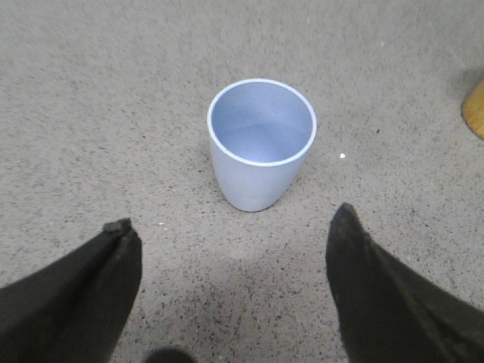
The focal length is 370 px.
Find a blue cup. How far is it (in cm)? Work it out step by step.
Location: (262, 125)
Edge pixels: (257, 79), (271, 205)
Size in pixels = sqrt((271 - 257)^2 + (205 - 79)^2) = 127 px
Physical size: about 10.9 cm
Distance from the camera = focal length * physical size / size in pixels = 370 * 10.9 / 127 = 31.8 cm
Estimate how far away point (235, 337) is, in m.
0.285
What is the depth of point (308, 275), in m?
0.313
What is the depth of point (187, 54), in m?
0.444
